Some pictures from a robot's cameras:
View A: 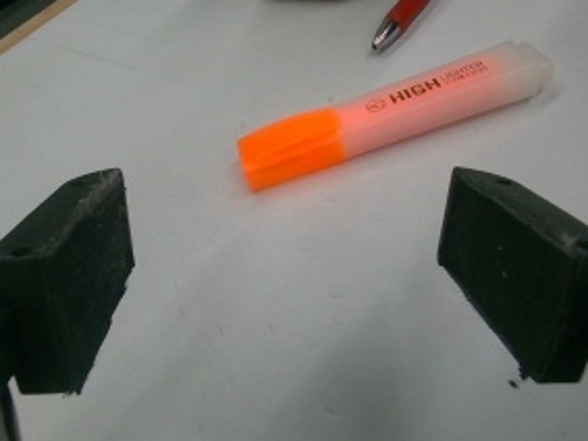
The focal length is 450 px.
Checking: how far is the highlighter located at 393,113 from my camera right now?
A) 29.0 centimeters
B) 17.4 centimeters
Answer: B
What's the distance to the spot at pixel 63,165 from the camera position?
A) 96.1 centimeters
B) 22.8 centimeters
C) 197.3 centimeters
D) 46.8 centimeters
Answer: B
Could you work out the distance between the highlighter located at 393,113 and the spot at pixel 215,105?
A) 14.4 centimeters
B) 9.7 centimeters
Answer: B
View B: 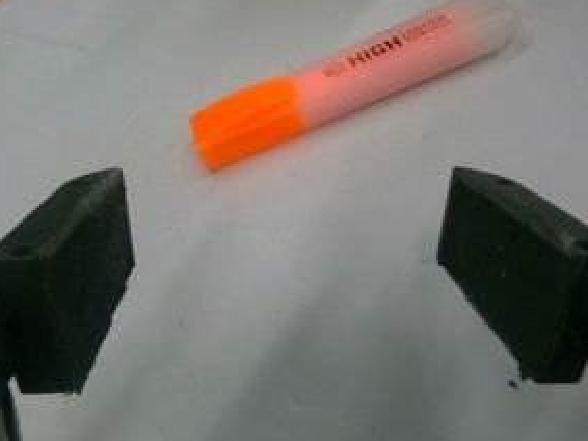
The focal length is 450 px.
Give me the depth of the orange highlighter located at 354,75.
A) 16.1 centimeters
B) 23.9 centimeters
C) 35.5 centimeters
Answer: A
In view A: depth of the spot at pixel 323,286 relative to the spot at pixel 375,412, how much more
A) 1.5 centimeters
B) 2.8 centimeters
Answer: B
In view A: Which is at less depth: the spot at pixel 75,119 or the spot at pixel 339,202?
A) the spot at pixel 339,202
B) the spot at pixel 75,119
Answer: A
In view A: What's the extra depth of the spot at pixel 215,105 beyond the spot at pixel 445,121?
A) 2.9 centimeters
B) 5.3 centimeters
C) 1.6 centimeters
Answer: B
